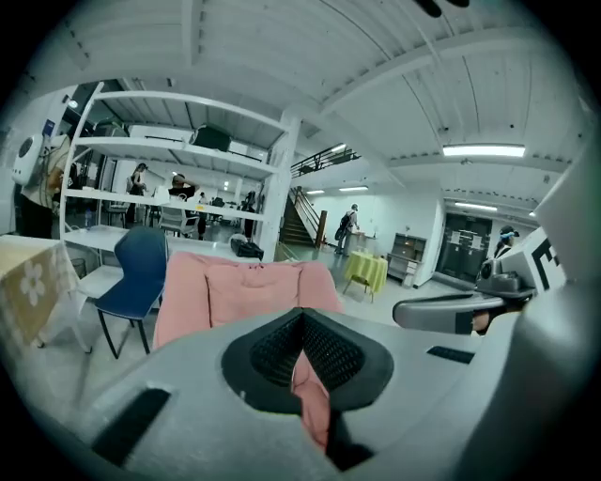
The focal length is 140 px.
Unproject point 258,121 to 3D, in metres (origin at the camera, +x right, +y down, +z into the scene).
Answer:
(-0.354, -0.980, 0.958)

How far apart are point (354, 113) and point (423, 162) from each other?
5.475 feet

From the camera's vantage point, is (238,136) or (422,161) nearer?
(238,136)

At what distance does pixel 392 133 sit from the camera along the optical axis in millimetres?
1823

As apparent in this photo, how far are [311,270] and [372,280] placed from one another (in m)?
1.694

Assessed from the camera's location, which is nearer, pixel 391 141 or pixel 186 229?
pixel 186 229

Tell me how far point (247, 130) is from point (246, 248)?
1.149 m

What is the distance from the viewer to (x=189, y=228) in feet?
5.681

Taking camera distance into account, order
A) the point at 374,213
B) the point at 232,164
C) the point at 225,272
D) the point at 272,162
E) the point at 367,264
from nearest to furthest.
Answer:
the point at 225,272 → the point at 232,164 → the point at 272,162 → the point at 367,264 → the point at 374,213

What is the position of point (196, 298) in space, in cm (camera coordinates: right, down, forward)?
(-31.6, 18.1, 35.4)

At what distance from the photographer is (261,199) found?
158.8 centimetres

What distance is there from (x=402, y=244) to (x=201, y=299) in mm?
4296

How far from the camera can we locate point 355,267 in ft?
6.709

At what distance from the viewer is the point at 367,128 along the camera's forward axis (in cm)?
190.7

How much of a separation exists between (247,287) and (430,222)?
4.224m

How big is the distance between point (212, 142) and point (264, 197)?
0.806 meters

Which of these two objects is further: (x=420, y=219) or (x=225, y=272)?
(x=420, y=219)

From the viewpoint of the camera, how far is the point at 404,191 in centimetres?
341.1

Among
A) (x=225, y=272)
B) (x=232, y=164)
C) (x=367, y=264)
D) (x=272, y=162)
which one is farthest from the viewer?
(x=367, y=264)

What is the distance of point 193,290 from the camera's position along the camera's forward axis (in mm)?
355

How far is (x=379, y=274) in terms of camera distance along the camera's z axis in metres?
1.901

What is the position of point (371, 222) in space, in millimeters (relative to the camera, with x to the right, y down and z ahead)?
(2222, -527, 4203)

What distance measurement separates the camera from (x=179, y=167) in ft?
3.826
